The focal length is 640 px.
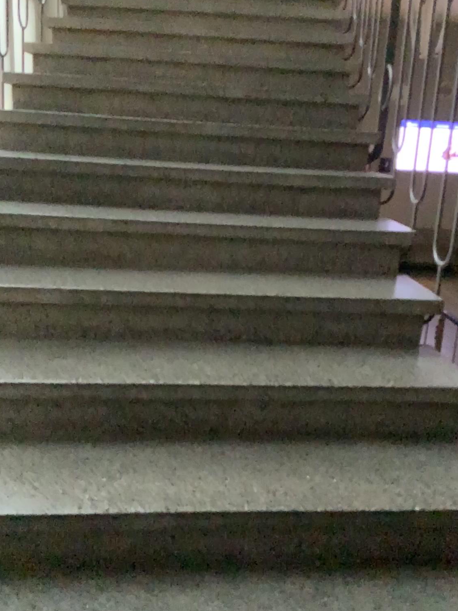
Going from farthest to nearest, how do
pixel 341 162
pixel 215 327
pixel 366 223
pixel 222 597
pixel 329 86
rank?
pixel 329 86 > pixel 341 162 > pixel 366 223 > pixel 215 327 > pixel 222 597

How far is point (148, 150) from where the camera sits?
8.39 feet

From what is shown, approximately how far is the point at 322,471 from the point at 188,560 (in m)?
0.37

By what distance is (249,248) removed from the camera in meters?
2.16

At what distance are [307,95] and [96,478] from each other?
210cm

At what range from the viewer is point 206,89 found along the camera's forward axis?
9.61ft

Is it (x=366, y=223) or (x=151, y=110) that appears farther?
(x=151, y=110)

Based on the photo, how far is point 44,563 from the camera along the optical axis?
4.49ft

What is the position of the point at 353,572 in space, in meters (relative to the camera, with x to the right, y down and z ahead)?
(0.27, 0.58, 1.41)

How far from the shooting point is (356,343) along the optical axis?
1.94 metres

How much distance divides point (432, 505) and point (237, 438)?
1.66ft

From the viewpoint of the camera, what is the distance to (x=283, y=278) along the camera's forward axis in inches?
83.1

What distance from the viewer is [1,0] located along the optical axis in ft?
9.02

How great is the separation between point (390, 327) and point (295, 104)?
1.34 m

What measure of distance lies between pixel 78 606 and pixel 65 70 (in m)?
2.49

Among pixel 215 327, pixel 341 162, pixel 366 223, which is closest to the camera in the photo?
pixel 215 327

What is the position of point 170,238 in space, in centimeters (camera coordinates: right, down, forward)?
(-20, -22, 215)

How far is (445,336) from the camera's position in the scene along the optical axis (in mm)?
1983

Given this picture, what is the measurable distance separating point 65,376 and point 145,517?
425mm

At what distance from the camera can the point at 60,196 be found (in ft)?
7.52

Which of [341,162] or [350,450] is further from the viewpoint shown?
[341,162]

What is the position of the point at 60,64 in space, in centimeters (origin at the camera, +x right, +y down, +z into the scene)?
(-81, -115, 307)

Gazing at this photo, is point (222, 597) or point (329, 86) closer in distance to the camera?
point (222, 597)
